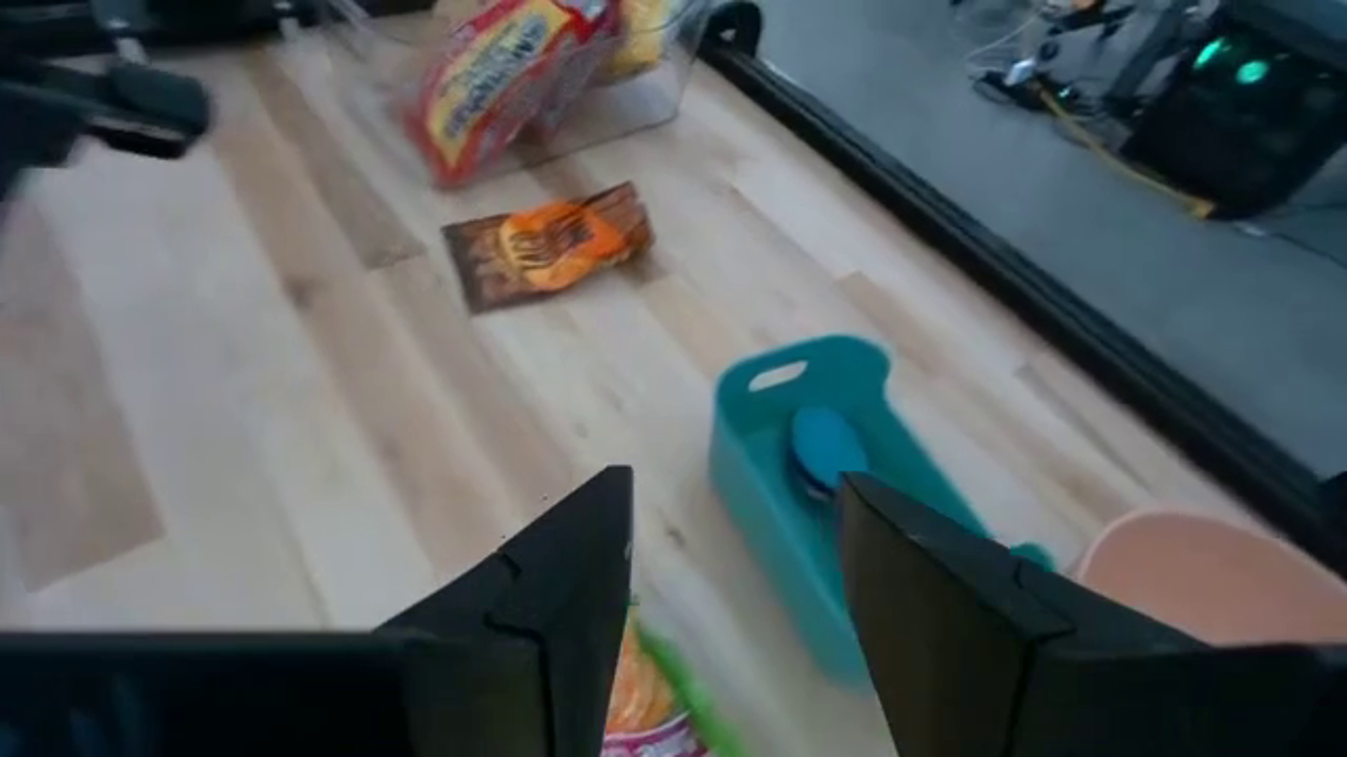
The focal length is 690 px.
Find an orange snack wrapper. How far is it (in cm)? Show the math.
Location: (527, 253)
Edge pixels: (458, 270), (649, 225)
Size in the image = √((649 - 458)² + (270 - 225)²) = 196 px
Real size ≈ 11.9 cm
Depth = focal length · real size / size in the image = 690 · 11.9 / 196 = 41.9 cm
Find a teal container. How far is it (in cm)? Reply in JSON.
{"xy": [783, 543], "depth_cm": 28.0}
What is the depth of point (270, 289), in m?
0.38
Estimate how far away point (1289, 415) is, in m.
1.86
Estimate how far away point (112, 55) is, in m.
0.49
